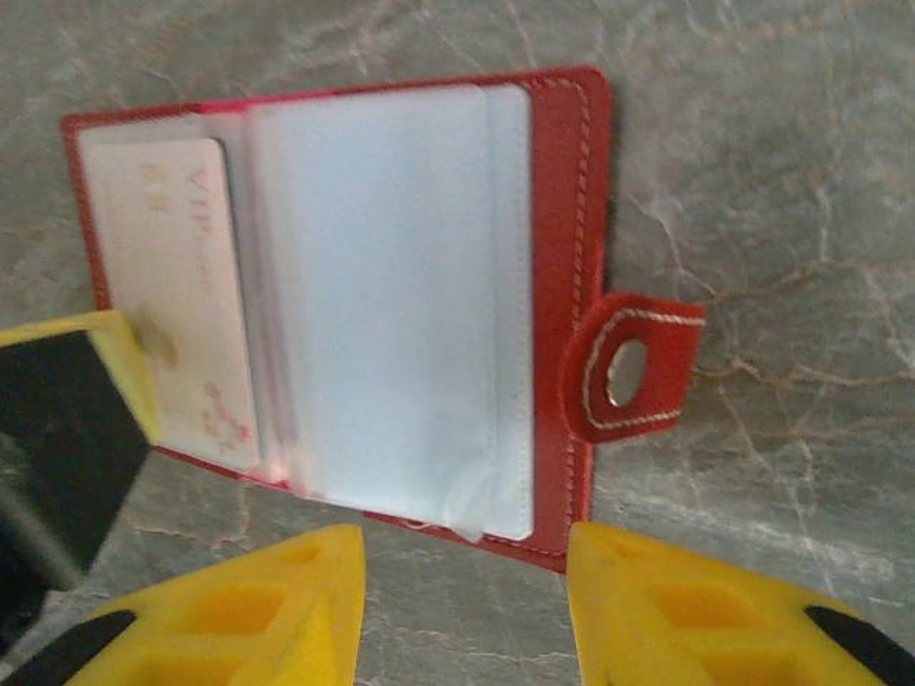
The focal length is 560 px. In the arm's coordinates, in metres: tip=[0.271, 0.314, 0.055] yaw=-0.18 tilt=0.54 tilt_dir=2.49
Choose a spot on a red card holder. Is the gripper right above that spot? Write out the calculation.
Red card holder: at (615, 322)
Where the gripper would land: (533, 473)
Gap right in the image ≈ 0.022 m
Gap up in the image ≈ 0.040 m
Image right, in the arm's axes = (cos(yaw), sin(yaw)) = (cos(-0.18), sin(-0.18)) = (0.984, -0.179)
Image up, in the arm's axes = (-sin(yaw), cos(yaw)) = (0.179, 0.984)
Move = gap right × image right + gap up × image up = 0.022 × (0.984, -0.179) + 0.040 × (0.179, 0.984) = (0.029, 0.035) m
Target = tip + move = (0.271, 0.314) + (0.029, 0.035) = (0.300, 0.349) m
Distance to move = √(0.029² + 0.035²) = 0.045 m
Lined up (within 0.02 m)? 0.045 ≥ 0.02, so no
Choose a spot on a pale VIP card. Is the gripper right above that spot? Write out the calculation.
Pale VIP card: at (157, 193)
Where the gripper would land: (533, 473)
Gap right in the image ≈ -0.103 m
Gap up in the image ≈ 0.061 m
Image right, in the arm's axes = (cos(yaw), sin(yaw)) = (cos(-0.18), sin(-0.18)) = (0.984, -0.179)
Image up, in the arm's axes = (-sin(yaw), cos(yaw)) = (0.179, 0.984)
Move = gap right × image right + gap up × image up = -0.103 × (0.984, -0.179) + 0.061 × (0.179, 0.984) = (-0.090, 0.078) m
Target = tip + move = (0.271, 0.314) + (-0.090, 0.078) = (0.181, 0.392) m
Distance to move = √((-0.090)² + 0.078²) = 0.119 m
Lined up (within 0.02 m)? 0.119 ≥ 0.02, so no
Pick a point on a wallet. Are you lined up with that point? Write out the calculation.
Wallet: at (353, 275)
Where the gripper would land: (533, 473)
Gap right in the image ≈ -0.042 m
Gap up in the image ≈ 0.041 m
Image right, in the arm's axes = (cos(yaw), sin(yaw)) = (cos(-0.18), sin(-0.18)) = (0.984, -0.179)
Image up, in the arm's axes = (-sin(yaw), cos(yaw)) = (0.179, 0.984)
Move = gap right × image right + gap up × image up = -0.042 × (0.984, -0.179) + 0.041 × (0.179, 0.984) = (-0.034, 0.048) m
Target = tip + move = (0.271, 0.314) + (-0.034, 0.048) = (0.237, 0.362) m
Distance to move = √((-0.034)² + 0.048²) = 0.059 m
Lined up (within 0.02 m)? 0.059 ≥ 0.02, so no
